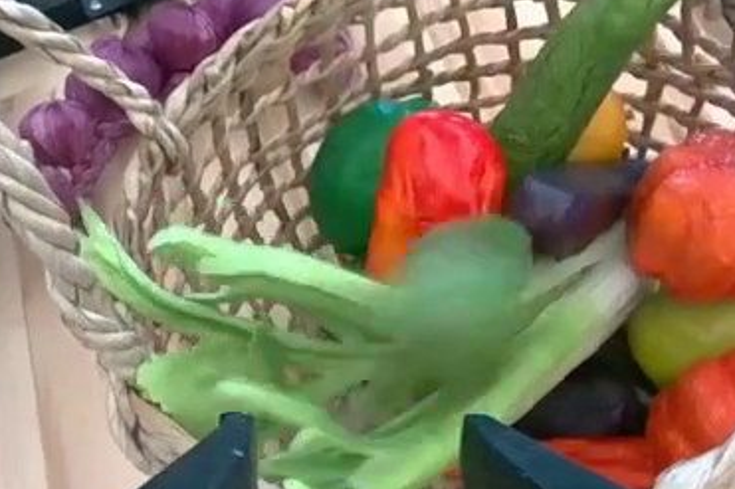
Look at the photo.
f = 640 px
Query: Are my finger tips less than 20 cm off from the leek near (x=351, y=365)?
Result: yes
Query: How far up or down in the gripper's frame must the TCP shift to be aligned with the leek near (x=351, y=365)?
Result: down 2.3 cm
